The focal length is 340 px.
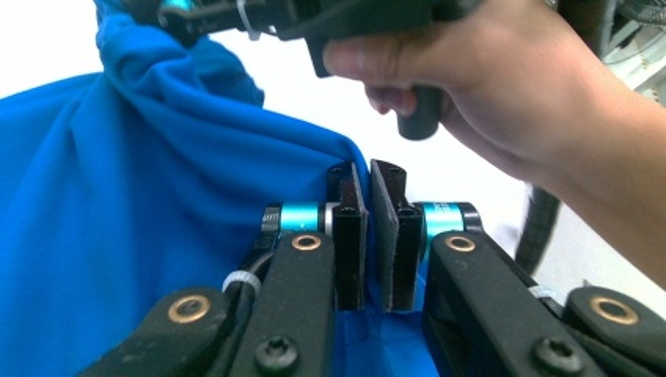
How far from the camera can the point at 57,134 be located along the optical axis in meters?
0.126

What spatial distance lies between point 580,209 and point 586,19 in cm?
7.7

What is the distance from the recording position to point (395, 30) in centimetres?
10.9

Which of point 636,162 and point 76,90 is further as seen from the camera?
point 76,90

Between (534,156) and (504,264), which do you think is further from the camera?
(534,156)

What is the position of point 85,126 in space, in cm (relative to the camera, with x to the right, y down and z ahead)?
(-8.8, -2.2, 12.0)

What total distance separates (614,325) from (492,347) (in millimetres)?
22

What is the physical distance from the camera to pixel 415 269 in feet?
0.279

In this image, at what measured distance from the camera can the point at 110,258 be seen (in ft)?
0.346

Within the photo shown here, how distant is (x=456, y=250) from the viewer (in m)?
0.072

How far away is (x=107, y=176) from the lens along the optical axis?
0.372 feet

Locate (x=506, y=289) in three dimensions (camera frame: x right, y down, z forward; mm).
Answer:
(31, 18, 60)

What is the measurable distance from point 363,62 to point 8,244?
0.126m

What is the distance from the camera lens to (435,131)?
0.587 feet

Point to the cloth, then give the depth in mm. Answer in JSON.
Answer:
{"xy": [118, 195], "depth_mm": 113}

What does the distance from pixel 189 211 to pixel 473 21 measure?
0.121 m

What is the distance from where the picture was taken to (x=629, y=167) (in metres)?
0.123
